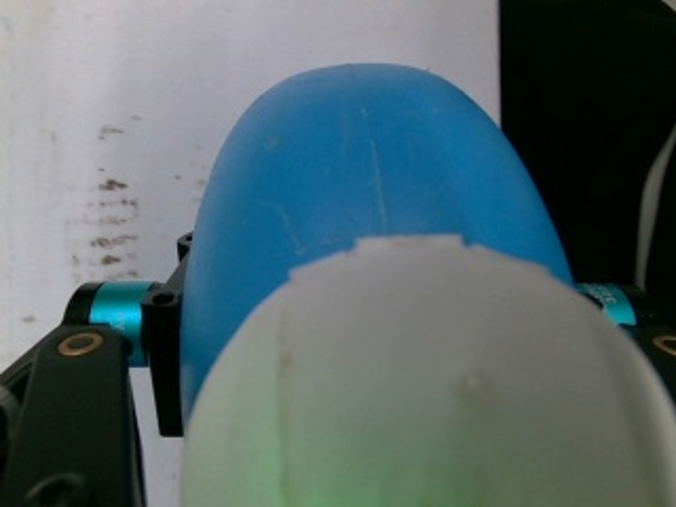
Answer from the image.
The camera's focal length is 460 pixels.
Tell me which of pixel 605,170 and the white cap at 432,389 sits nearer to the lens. the white cap at 432,389
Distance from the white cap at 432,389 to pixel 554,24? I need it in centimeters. 32.7 cm
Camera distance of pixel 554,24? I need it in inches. 12.2 in
